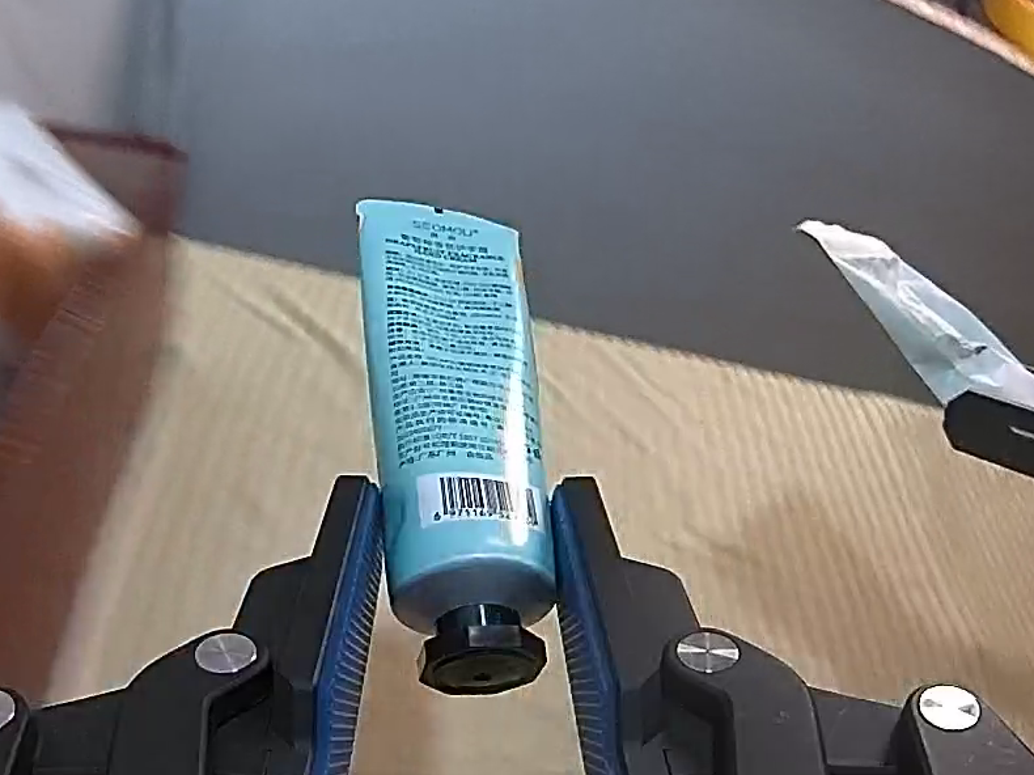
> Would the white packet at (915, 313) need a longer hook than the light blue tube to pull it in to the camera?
Yes.
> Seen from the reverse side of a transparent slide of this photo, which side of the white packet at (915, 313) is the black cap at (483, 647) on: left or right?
Right.
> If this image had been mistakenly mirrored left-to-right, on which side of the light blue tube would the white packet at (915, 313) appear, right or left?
Left.
